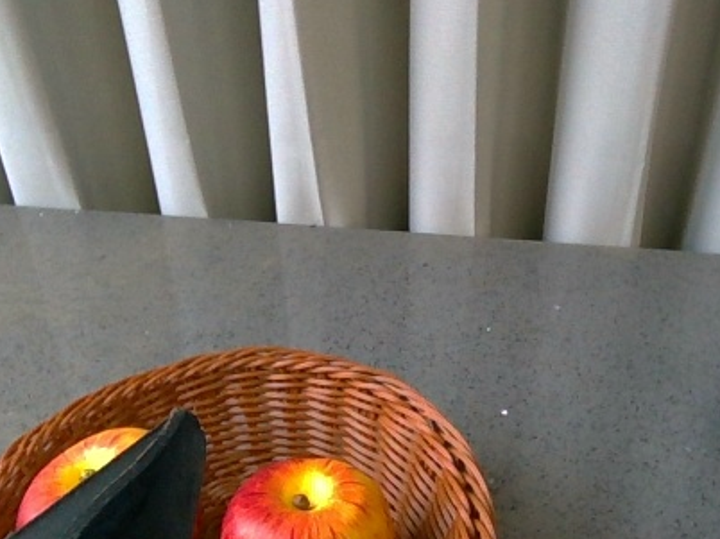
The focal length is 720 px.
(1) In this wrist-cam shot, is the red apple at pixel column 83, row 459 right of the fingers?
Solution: no
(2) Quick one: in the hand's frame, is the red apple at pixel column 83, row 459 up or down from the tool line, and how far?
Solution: 6.4in down
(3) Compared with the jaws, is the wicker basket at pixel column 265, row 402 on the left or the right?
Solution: left
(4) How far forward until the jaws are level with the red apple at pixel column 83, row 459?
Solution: 6.5in
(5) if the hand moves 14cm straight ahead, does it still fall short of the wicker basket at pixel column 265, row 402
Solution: yes
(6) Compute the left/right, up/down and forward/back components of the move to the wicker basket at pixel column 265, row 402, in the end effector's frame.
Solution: 3.8in to the left; 7.5in down; 9.5in forward
